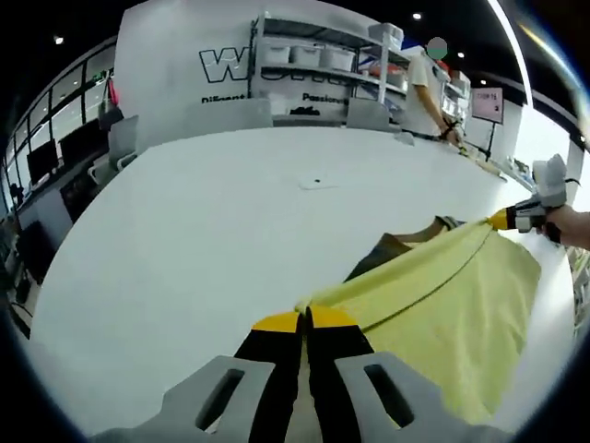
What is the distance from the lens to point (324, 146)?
523 mm

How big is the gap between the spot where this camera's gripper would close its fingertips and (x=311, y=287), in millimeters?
28

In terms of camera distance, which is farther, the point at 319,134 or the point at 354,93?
the point at 354,93

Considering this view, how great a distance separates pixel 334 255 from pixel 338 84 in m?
2.93

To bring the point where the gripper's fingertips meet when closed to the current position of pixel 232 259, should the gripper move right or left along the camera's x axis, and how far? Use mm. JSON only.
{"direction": "left", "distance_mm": 58}

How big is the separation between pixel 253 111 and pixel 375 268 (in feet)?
3.20

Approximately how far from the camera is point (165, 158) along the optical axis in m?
0.44

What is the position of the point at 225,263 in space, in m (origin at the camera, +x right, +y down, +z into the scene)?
(-0.067, 0.038, 0.164)

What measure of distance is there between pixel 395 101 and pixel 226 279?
11.279 ft

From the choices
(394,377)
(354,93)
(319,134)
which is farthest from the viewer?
(354,93)

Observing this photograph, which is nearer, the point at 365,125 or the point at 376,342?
the point at 376,342

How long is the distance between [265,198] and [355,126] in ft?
6.37

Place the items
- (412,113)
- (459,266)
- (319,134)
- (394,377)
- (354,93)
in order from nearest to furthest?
(394,377), (459,266), (319,134), (412,113), (354,93)

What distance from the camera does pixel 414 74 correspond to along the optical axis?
86.2cm

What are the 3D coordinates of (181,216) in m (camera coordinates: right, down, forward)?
(-0.152, -0.006, 0.219)

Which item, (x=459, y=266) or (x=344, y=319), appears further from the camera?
(x=459, y=266)

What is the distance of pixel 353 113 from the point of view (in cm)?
177.8

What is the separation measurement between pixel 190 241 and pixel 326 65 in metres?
2.15

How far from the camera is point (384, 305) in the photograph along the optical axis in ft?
0.40

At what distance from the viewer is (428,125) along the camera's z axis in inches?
42.05

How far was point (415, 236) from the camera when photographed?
19.8 centimetres

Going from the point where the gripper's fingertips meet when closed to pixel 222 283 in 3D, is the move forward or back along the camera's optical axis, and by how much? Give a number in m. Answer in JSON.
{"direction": "forward", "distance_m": 0.022}

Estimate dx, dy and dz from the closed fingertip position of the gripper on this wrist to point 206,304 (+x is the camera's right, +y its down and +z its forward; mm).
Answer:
(-69, 13, 4)

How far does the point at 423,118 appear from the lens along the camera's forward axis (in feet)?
3.43

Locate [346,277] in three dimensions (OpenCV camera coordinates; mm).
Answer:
(40, 48, 159)

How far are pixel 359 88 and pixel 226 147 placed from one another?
2.78 m

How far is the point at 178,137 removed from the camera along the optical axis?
1.85 m
